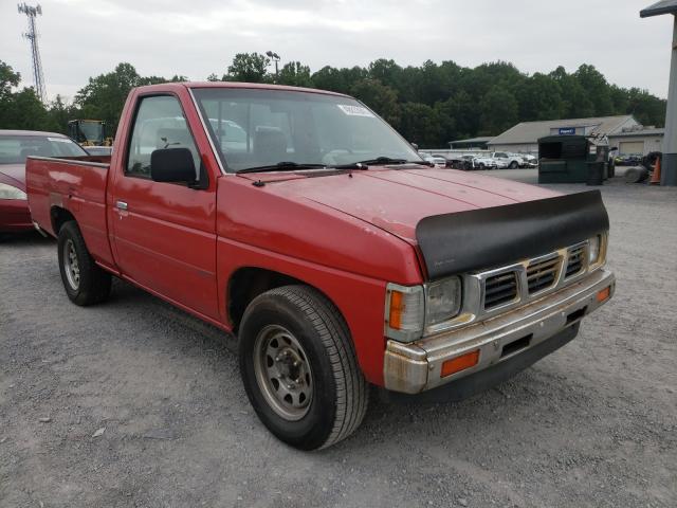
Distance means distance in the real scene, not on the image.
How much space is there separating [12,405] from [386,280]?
249 centimetres

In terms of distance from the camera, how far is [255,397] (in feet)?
9.25

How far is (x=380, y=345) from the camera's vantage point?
84.2 inches

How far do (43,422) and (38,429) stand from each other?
0.06 meters

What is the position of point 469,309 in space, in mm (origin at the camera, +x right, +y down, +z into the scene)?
(570, 242, 2232)

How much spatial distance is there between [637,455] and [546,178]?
2034 cm

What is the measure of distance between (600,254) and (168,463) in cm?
271

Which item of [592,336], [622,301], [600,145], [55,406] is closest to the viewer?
[55,406]

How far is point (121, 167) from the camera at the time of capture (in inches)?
154

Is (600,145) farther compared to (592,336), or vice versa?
(600,145)

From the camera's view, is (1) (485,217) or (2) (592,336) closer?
(1) (485,217)

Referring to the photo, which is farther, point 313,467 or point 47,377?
point 47,377

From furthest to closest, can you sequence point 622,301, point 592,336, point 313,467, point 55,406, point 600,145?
point 600,145, point 622,301, point 592,336, point 55,406, point 313,467

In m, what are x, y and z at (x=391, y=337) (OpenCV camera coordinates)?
(0.22, 0.34, 2.10)

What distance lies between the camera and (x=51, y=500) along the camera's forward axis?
2277 millimetres

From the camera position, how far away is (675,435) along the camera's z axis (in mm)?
2746

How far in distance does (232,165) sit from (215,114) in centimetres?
44

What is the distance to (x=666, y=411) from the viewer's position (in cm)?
298

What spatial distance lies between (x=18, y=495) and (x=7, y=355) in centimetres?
183

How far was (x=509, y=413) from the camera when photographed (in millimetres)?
2996

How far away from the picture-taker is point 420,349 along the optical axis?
81.1 inches

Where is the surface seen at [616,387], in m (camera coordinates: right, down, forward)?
(1.78, 0.86, 3.28)

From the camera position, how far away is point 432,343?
2.11 m
